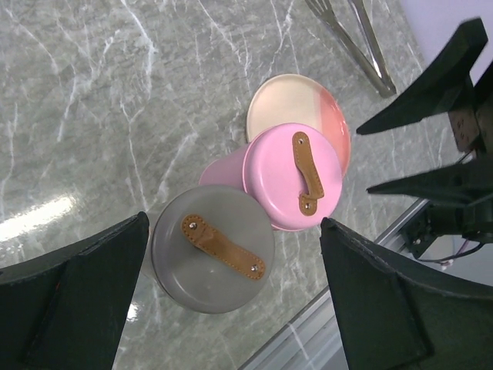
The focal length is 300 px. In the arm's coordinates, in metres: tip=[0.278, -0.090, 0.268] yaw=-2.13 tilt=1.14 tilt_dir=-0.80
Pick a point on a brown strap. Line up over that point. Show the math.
Brown strap: pixel (202, 235)
Going straight down, the gripper lands at: (185, 230)
Offset right in the image: about 0.014 m
Offset up in the image: about -0.003 m
Image right, in the arm's axes = (cos(yaw), sin(yaw)) = (cos(-2.13), sin(-2.13)) = (-0.531, -0.848)
Image up, in the arm's axes = (-sin(yaw), cos(yaw)) = (0.848, -0.531)
Move = offset right * image right + offset up * image up = 0.014 * (-0.531, -0.848) + (-0.003) * (0.848, -0.531) = (-0.010, -0.010) m
Goal = tip + move = (0.278, -0.090) + (-0.010, -0.010) = (0.268, -0.100) m
Length of the move = sqrt((-0.010)^2 + (-0.010)^2) = 0.014 m
Lined up to begin with (within 0.02 m)? 0.014 < 0.02, so yes
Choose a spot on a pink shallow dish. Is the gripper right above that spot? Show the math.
Pink shallow dish: pixel (290, 98)
Going straight down, the gripper lands at: (185, 230)
Offset right in the image: about 0.209 m
Offset up in the image: about 0.232 m
Image right, in the arm's axes = (cos(yaw), sin(yaw)) = (cos(-2.13), sin(-2.13)) = (-0.531, -0.848)
Image up, in the arm's axes = (-sin(yaw), cos(yaw)) = (0.848, -0.531)
Move = offset right * image right + offset up * image up = 0.209 * (-0.531, -0.848) + 0.232 * (0.848, -0.531) = (0.086, -0.300) m
Goal = tip + move = (0.278, -0.090) + (0.086, -0.300) = (0.364, -0.390) m
Length of the move = sqrt(0.086^2 + (-0.300)^2) = 0.312 m
Lined up (within 0.02 m)? 0.312 >= 0.02, so no
